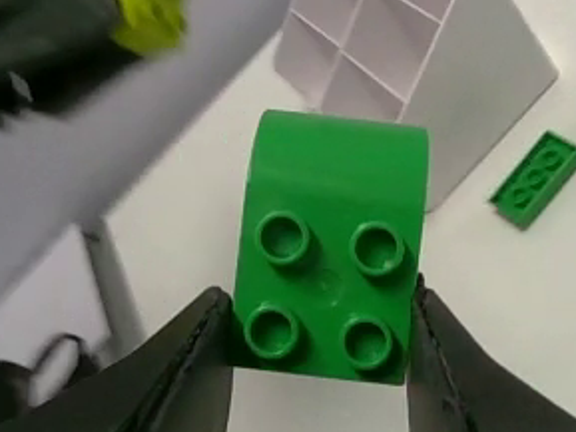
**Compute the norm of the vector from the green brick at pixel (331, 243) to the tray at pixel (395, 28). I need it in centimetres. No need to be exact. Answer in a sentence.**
The direct distance between the green brick at pixel (331, 243) and the tray at pixel (395, 28) works out to 47 centimetres.

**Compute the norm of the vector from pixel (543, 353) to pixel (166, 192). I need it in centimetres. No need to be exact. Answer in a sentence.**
The direct distance between pixel (543, 353) and pixel (166, 192) works out to 47 centimetres.

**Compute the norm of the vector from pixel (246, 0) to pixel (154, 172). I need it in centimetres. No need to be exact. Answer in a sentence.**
The direct distance between pixel (246, 0) and pixel (154, 172) works out to 21 centimetres.

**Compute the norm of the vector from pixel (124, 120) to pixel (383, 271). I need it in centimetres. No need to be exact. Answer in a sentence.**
The direct distance between pixel (124, 120) and pixel (383, 271) works out to 76 centimetres.

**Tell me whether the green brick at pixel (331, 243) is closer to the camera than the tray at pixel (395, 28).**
yes

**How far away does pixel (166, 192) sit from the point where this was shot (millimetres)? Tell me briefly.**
Pixel (166, 192) sits 817 millimetres from the camera.

